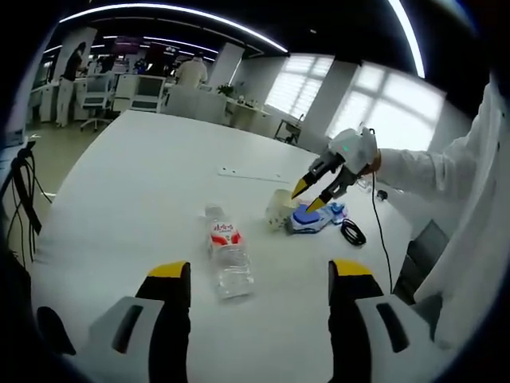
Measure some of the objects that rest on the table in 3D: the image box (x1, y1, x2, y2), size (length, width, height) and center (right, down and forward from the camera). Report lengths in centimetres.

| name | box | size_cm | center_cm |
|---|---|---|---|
| clear plastic bottle | [206, 205, 253, 298] | [16.4, 5.1, 5.7] | [-5.5, 9.1, 26.1] |

